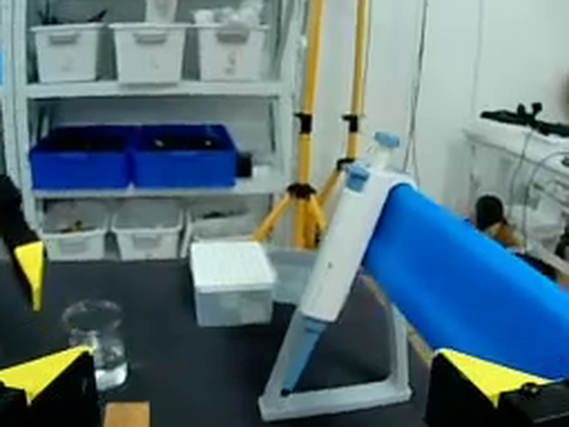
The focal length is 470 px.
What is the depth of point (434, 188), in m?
2.79
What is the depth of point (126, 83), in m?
1.74
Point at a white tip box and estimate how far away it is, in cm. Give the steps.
Position in the image: (235, 280)
Edges: (195, 283), (275, 283)
Size in the image = 275 − 195 = 80 px
Physical size ≈ 10.3 cm
Distance from the camera = focal length × physical size ÷ size in the image = 470 × 10.3 ÷ 80 = 60.5 cm
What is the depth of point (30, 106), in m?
1.76
